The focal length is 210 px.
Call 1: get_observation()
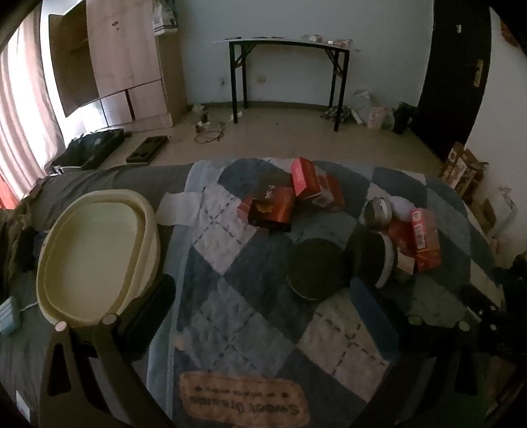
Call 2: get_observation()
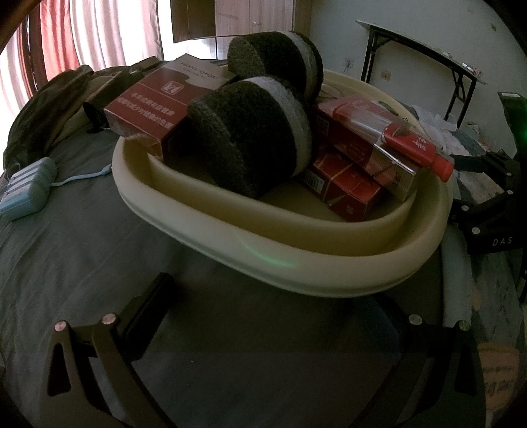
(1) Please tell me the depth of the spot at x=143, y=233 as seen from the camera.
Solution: About 0.122 metres.
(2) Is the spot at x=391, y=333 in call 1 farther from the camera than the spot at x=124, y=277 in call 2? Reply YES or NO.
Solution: NO.
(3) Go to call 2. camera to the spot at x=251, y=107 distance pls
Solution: About 0.084 metres.
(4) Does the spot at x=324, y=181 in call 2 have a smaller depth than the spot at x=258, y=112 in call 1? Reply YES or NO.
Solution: YES.
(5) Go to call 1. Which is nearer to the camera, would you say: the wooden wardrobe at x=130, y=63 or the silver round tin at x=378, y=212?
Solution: The silver round tin.
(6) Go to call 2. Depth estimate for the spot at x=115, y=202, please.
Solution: About 0.137 metres.
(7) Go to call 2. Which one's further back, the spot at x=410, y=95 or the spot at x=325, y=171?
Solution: The spot at x=410, y=95.
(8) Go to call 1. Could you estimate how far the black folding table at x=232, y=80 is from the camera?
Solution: About 1.373 metres.
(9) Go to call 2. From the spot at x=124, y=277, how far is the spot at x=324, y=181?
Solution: About 0.133 metres.
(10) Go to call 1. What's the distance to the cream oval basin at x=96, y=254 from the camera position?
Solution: About 0.275 metres.
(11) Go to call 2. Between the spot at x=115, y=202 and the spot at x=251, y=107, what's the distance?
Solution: About 0.134 metres.
